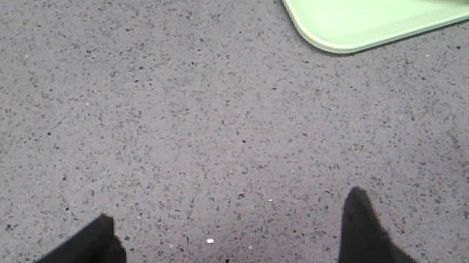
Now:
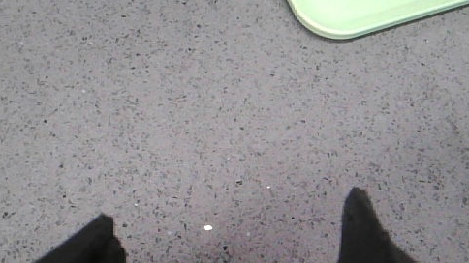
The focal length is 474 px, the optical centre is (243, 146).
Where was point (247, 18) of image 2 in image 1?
[249, 32]
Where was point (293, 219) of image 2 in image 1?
[294, 232]
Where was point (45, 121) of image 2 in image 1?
[48, 133]
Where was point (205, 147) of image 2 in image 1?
[208, 160]
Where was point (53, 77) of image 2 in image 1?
[57, 90]
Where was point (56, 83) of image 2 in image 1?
[60, 96]
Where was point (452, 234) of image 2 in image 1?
[453, 248]
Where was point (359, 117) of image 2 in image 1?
[360, 131]
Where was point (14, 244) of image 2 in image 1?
[16, 256]
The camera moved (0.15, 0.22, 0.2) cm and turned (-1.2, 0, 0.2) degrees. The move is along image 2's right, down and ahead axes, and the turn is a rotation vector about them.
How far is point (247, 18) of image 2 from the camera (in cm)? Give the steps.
Same point in image 1: (249, 32)
Lens distortion: small
With the camera's turn undone = (249, 32) rotated by (1.2, 0, -0.2) degrees = (249, 21)
Parallax in y = 21 - 18 = 3 px, too small to triangulate
Depth by eye ≈ 34.5 cm
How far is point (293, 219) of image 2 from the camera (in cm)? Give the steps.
Same point in image 1: (294, 232)
Lens distortion: small
With the camera's turn undone = (294, 232) rotated by (1.2, 0, -0.2) degrees = (294, 222)
Parallax in y = 222 - 219 = 3 px, too small to triangulate
Depth by eye ≈ 28.8 cm
